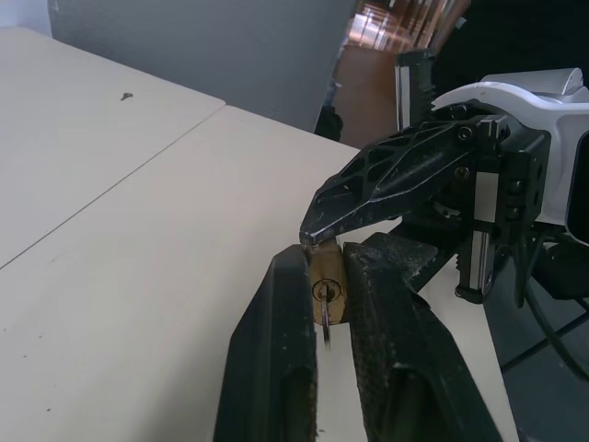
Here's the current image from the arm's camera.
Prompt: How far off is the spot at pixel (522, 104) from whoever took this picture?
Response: The spot at pixel (522, 104) sits about 0.135m away.

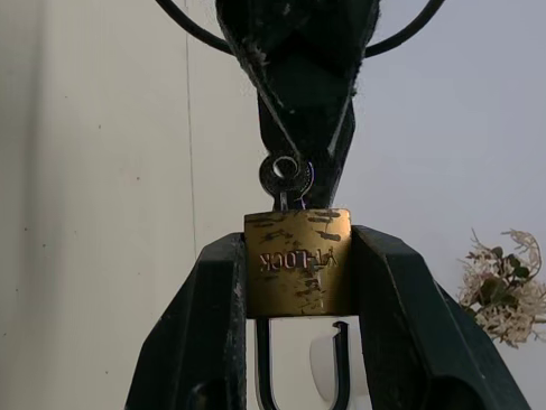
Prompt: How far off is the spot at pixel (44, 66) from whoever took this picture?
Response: The spot at pixel (44, 66) sits about 0.235m away.

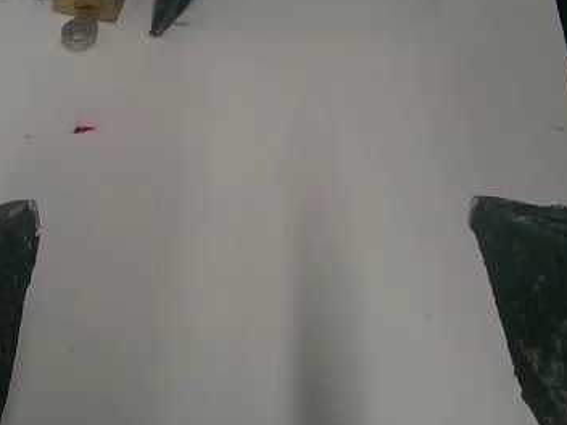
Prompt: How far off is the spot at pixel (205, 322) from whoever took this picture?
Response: The spot at pixel (205, 322) sits about 0.169m away.

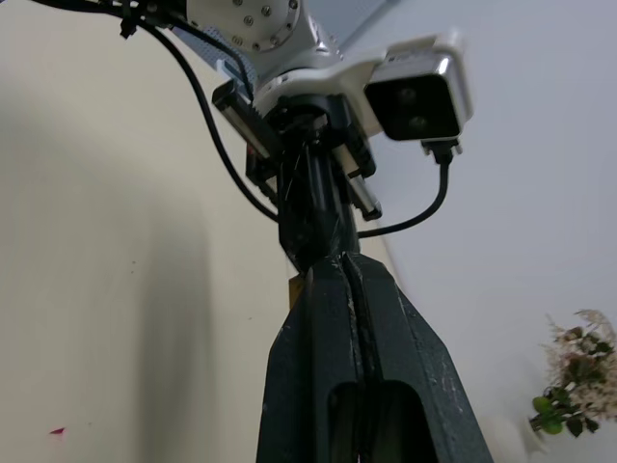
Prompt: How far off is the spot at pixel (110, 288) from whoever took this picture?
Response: The spot at pixel (110, 288) sits about 0.265m away.

